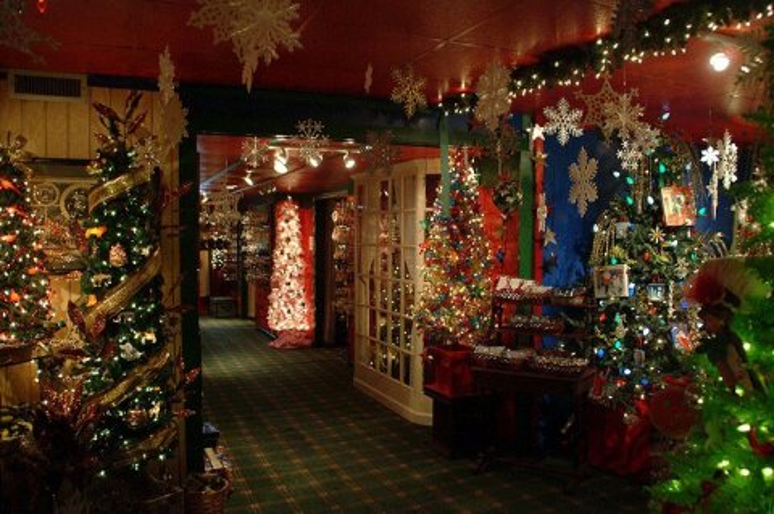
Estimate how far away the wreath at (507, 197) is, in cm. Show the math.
Endpoints: (506, 179), (506, 215)
Actual size ~ 27.6 cm
Size in the image = 215 - 179 = 36 px
Focal length ~ 610 px
Distance from the camera = focal length * actual size / size in the image = 610 * 27.6 / 36 = 467.7 cm
